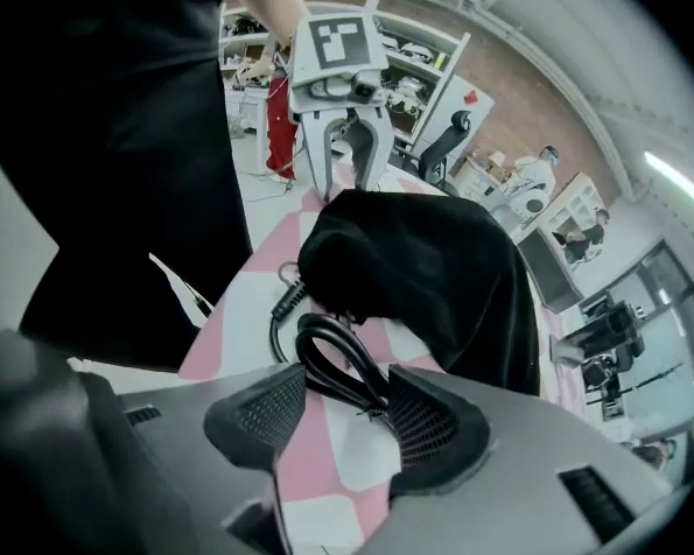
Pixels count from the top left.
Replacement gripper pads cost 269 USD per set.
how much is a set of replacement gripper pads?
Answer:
A set costs 269 USD.
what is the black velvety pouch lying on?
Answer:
A pink and white checkered surface
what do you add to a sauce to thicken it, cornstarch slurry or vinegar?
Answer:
Cornstarch slurry
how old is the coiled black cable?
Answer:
Can't tell the cable's age from a photo.
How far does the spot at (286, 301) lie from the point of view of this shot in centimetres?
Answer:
13.9 cm.
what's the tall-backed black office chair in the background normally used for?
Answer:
It's for sitting on, usually at a desk.
